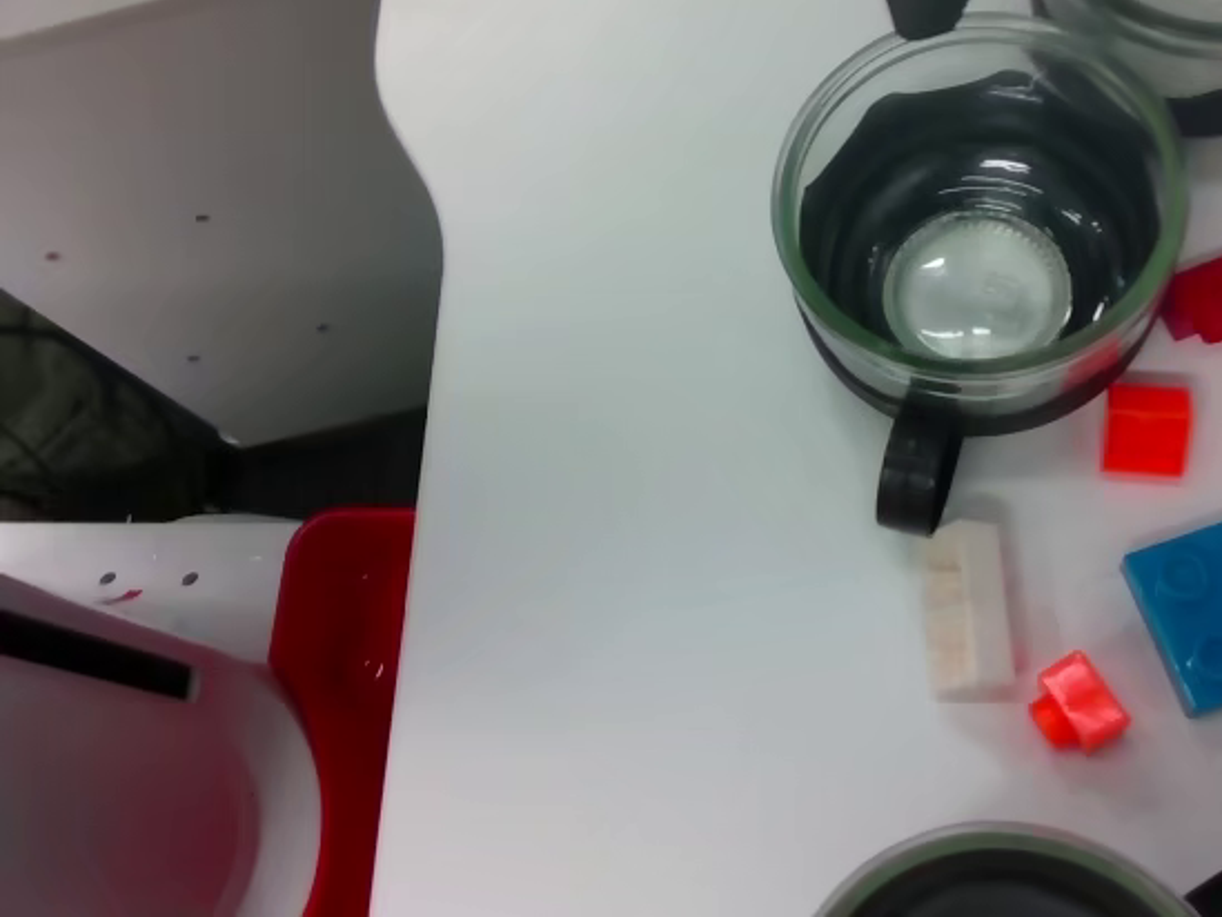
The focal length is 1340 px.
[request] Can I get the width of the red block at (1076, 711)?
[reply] roughly 1.5 centimeters
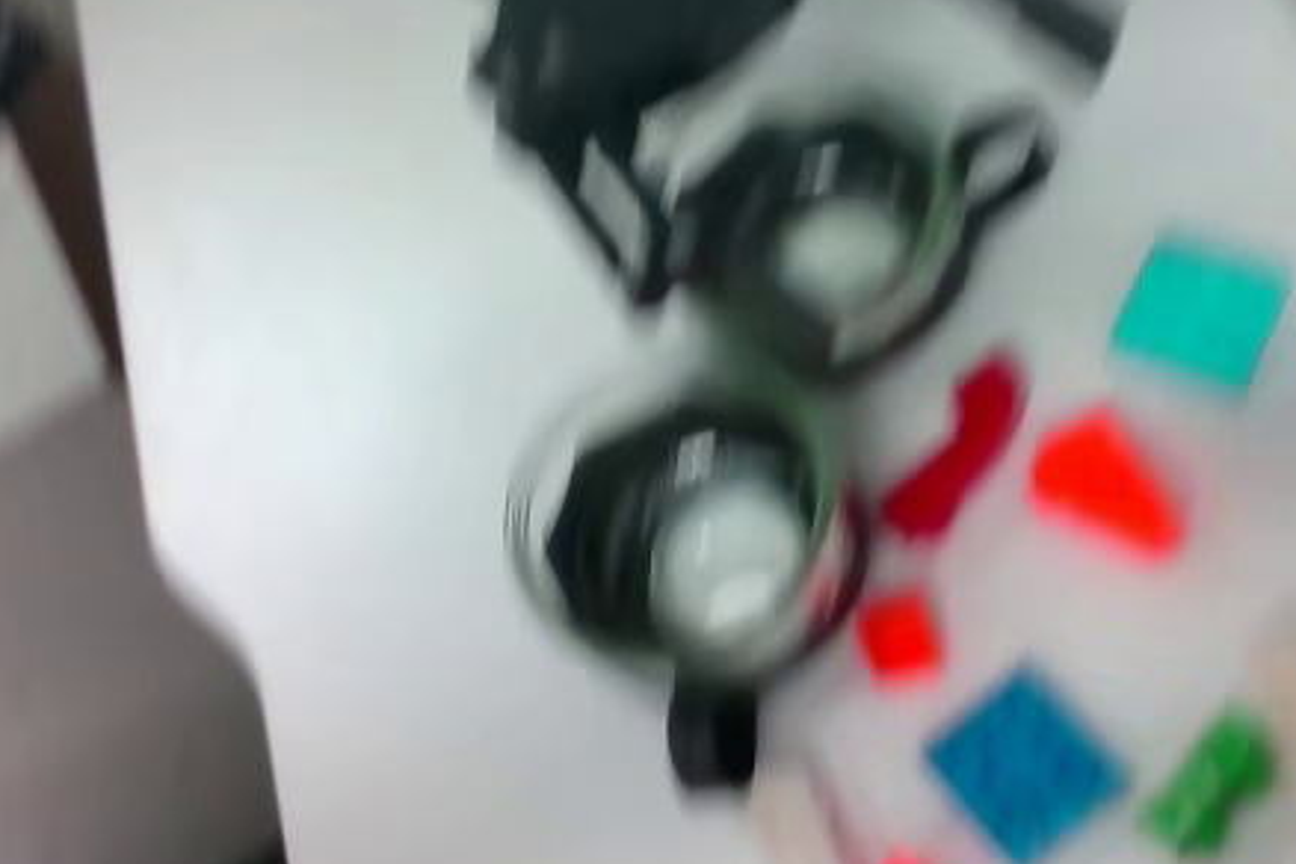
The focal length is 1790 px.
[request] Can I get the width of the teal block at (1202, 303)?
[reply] roughly 3.3 centimeters
